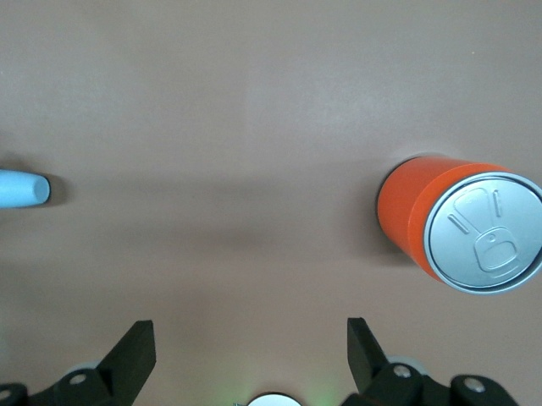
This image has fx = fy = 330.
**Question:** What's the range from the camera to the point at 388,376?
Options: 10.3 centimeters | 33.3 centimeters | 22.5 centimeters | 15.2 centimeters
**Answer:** 10.3 centimeters

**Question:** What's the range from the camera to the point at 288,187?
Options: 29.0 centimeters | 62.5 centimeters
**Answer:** 62.5 centimeters

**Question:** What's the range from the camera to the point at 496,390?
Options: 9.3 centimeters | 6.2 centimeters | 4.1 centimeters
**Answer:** 9.3 centimeters

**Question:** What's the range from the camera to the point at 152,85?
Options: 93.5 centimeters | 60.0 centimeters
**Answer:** 60.0 centimeters

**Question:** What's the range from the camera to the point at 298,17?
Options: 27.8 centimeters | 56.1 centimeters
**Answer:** 56.1 centimeters

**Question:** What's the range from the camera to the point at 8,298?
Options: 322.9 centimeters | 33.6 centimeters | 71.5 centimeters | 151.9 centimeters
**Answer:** 71.5 centimeters

